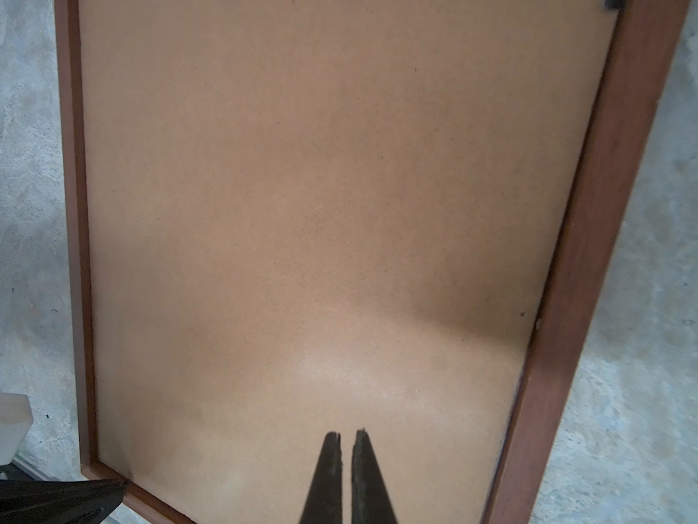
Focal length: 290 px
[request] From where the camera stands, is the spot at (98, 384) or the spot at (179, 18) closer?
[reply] spot at (179, 18)
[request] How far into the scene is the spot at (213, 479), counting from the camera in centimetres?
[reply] 21.6
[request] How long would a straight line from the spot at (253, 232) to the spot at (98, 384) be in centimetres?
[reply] 22.4
